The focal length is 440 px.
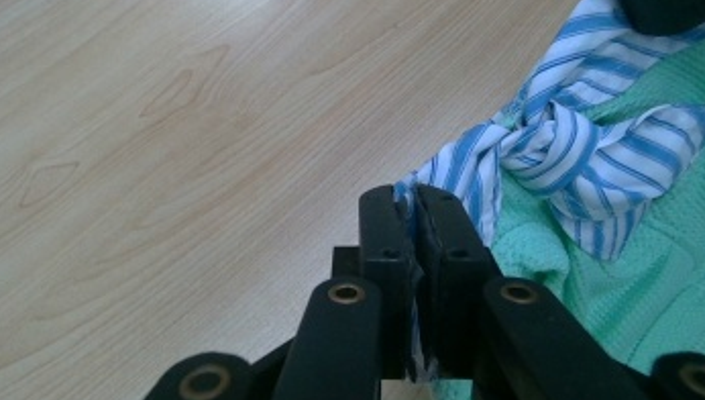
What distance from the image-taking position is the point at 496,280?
2.83 inches

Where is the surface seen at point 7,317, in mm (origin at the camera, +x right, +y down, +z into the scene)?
(-146, 49, 187)

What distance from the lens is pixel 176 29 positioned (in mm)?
252

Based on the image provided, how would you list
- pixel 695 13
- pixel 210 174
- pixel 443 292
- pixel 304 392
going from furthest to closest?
pixel 210 174
pixel 695 13
pixel 443 292
pixel 304 392

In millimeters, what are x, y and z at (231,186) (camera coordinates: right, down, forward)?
(-58, -6, 212)

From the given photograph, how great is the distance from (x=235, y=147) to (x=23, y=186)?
0.101m

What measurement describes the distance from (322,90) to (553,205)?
0.144 m

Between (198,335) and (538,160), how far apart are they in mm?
149

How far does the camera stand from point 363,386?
0.174ft

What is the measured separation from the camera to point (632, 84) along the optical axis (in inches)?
5.02

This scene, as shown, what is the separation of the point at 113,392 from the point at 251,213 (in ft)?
0.296

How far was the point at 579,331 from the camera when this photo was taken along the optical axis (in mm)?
59

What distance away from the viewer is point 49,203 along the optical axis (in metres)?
0.208

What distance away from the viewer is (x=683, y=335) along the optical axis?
0.179m

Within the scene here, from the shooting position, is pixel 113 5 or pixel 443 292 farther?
pixel 113 5

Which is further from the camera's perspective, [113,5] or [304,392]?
[113,5]

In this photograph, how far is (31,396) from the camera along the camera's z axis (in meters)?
0.175
